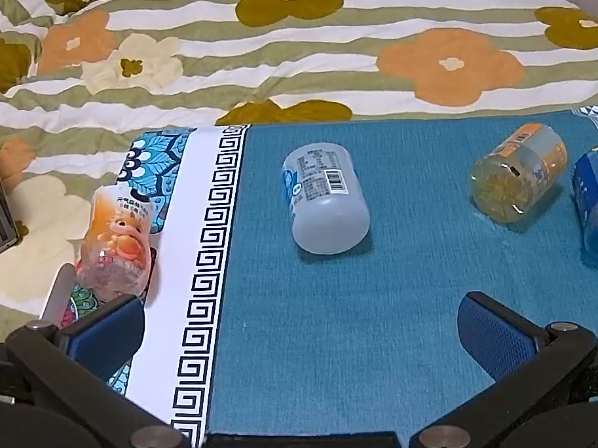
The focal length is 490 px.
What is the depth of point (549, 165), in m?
0.368
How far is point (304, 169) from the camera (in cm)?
37.8
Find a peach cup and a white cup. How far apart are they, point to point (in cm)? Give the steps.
Peach cup: at (114, 241), depth ≈ 34.2 cm
White cup: at (325, 198), depth ≈ 35.3 cm
Gap in the image plane ≈ 15.9 cm
Depth gap = 35.3 - 34.2 = 1.1 cm
Total distance = √(gap in the image plane² + depth gap²) = √(15.9² + 1.1²) = 15.9 cm
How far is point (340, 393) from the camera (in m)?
0.303
